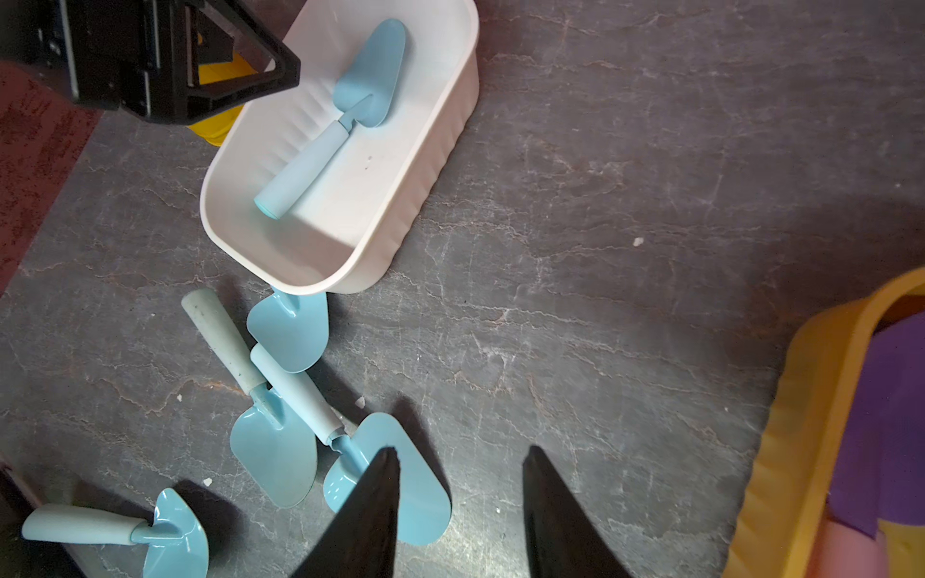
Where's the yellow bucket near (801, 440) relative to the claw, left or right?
Right

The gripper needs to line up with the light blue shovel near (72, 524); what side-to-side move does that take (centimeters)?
Left by 33.2 cm

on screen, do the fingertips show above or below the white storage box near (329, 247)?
Below

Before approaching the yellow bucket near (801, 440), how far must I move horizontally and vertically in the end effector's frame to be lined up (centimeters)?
Right by 16.2 cm, then down by 4.3 cm

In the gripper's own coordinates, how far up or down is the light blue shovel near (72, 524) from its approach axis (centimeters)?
Down by 21.1 cm

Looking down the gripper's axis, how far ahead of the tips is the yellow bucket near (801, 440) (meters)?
0.045 m

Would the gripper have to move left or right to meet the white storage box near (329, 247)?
Left

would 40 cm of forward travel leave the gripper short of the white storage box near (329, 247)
No

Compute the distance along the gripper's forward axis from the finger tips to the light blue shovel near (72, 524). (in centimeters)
9.8 cm

